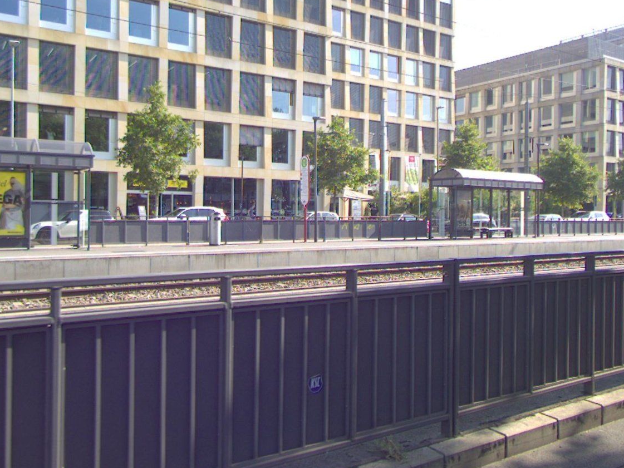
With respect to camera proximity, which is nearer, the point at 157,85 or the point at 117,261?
the point at 117,261

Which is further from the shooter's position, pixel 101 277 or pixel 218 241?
pixel 218 241

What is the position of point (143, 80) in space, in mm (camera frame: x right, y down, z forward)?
(-11144, -9712, 34912)

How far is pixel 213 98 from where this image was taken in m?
38.3

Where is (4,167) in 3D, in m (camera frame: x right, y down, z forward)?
(-8.63, -1.78, 14.63)

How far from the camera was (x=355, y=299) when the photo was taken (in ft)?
22.4

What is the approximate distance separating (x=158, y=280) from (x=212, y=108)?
28.8 meters

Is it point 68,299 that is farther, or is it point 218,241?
point 218,241

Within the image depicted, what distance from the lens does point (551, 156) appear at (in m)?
51.3

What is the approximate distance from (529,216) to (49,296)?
2563 cm

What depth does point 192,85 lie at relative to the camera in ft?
121

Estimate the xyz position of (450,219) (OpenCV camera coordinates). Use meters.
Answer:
(6.24, -0.66, 25.66)

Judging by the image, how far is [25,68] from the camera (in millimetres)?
30556

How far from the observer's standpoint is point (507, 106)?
77.0 metres

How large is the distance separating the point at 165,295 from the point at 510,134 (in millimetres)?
75071

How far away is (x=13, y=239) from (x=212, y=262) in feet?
19.7

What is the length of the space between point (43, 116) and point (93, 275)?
62525 millimetres

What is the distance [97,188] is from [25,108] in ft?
32.6

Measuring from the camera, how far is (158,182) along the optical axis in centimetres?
2925

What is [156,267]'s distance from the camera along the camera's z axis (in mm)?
13075

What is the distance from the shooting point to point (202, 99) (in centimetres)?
3764

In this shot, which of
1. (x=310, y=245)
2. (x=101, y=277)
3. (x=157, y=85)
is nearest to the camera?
(x=101, y=277)

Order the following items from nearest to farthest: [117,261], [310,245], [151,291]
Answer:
[151,291], [117,261], [310,245]
